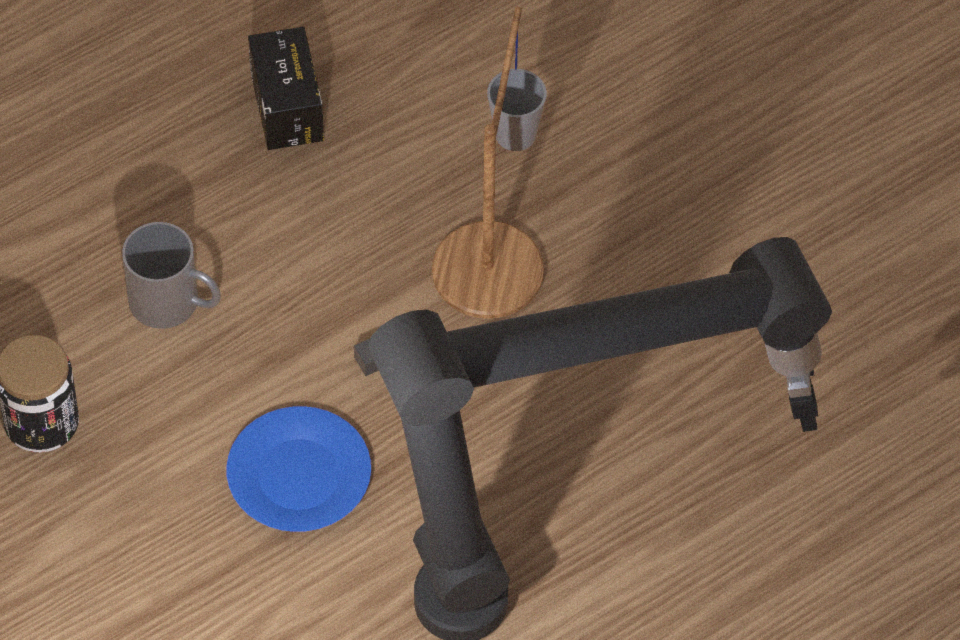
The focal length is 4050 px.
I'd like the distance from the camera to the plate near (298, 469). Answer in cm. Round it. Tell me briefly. The camera depth at the plate near (298, 469) is 467 cm.
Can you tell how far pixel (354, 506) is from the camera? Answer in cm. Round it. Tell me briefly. The distance from the camera to pixel (354, 506) is 463 cm.
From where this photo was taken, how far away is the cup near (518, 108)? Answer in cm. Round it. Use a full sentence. The cup near (518, 108) has a depth from the camera of 479 cm.
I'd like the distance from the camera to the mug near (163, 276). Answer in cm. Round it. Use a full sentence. In camera coordinates, the mug near (163, 276) has a depth of 481 cm.
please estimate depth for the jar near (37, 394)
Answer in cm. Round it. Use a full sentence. The estimated depth of the jar near (37, 394) from the camera is 458 cm.
